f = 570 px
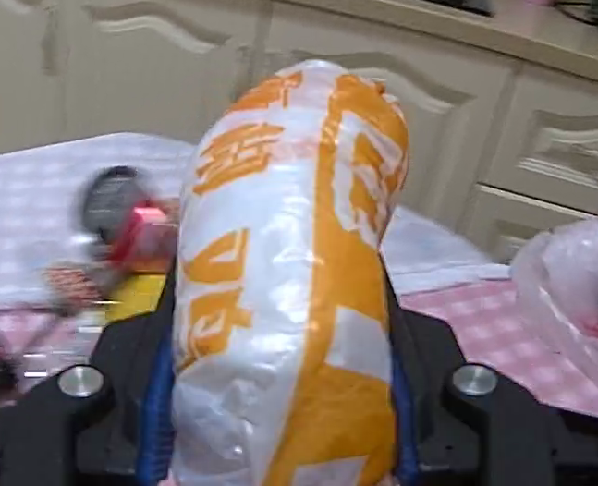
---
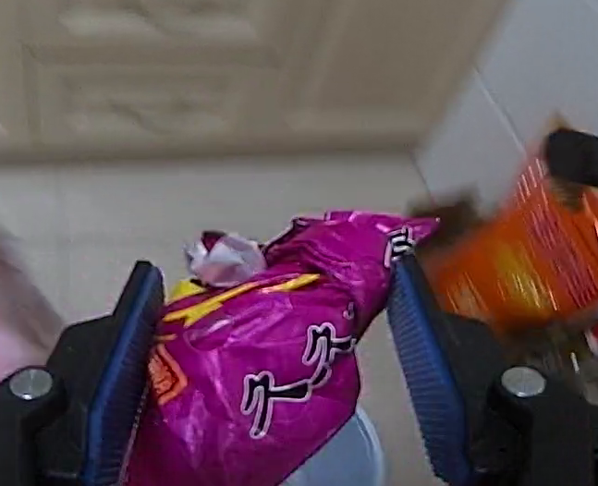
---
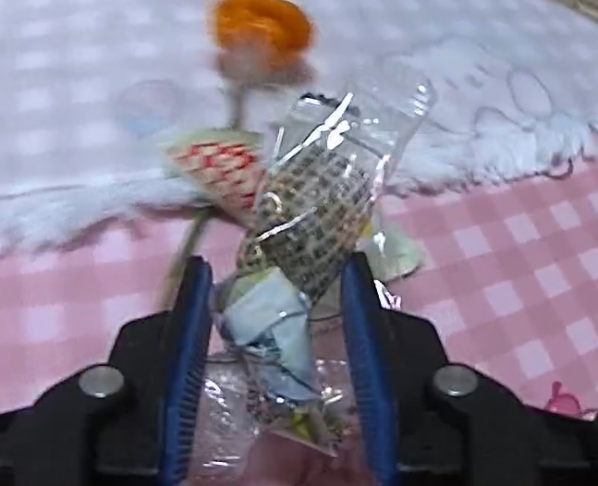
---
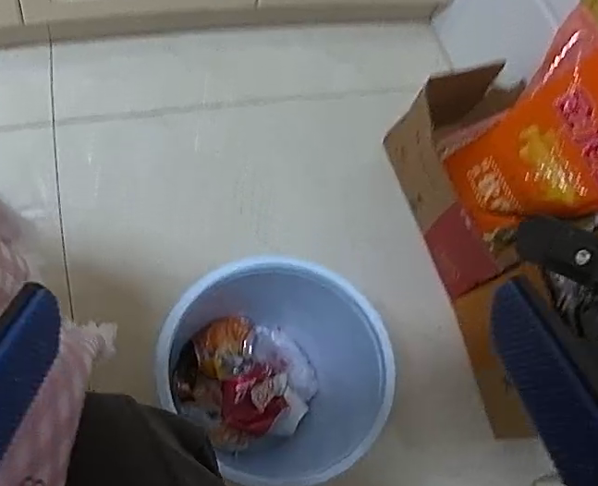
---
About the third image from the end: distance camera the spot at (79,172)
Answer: Close to 1033 mm.
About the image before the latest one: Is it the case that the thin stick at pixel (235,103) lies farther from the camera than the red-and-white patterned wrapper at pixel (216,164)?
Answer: Yes.
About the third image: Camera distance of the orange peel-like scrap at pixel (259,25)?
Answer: About 204 mm from the camera.
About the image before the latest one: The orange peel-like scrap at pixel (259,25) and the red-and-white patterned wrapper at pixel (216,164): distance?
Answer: Approximately 63 mm.
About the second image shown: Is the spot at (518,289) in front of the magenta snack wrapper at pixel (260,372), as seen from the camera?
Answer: No.
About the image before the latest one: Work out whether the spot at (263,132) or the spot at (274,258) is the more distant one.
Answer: The spot at (263,132), I'd say.
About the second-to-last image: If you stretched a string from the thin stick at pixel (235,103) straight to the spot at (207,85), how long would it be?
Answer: 15 mm
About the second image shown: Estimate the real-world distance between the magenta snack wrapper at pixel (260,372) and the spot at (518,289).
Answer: I get 857 mm.
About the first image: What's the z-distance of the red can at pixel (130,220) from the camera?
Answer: Estimated at 274 mm.
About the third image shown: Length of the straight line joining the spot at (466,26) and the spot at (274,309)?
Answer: The distance is about 224 mm.
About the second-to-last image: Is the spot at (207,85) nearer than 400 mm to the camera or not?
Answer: Yes.
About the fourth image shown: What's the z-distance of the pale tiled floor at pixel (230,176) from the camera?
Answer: Looks like 915 mm.
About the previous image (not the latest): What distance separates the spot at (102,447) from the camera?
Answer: It's 73 mm away.
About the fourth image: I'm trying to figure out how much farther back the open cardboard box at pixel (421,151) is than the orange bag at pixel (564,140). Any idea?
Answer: The gap is 112 mm.
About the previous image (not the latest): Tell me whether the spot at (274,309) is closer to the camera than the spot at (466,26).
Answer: Yes.
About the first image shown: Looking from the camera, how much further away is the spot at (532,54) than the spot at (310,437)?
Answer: That's about 689 mm.
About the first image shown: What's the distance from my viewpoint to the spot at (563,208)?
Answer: It's about 899 mm away.
